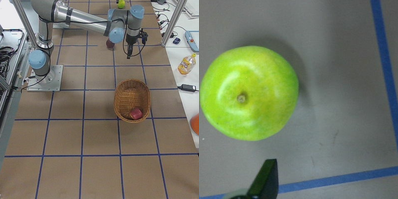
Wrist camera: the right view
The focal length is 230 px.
Operator: Give me the side offset to the lime green apple at pixel (249, 93), measured from the fingertips. Reply in plain English.
Robot: The horizontal offset in the image from the tool tip to the lime green apple at pixel (249, 93) is 7.8 cm left.
Operator: Please estimate how far the lime green apple at pixel (249, 93) lies ahead of the gripper tips along its pointing axis. Reply in plain English.
Robot: In the gripper's forward direction, the gap from the tips to the lime green apple at pixel (249, 93) measures 3.3 cm.
